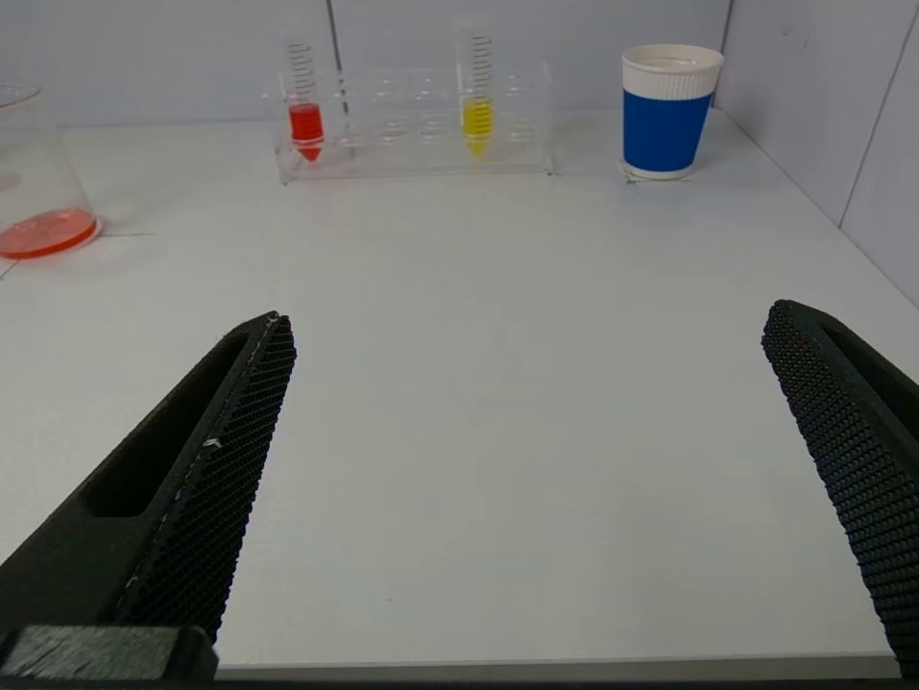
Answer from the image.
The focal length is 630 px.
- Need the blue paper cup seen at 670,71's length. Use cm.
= 11.1
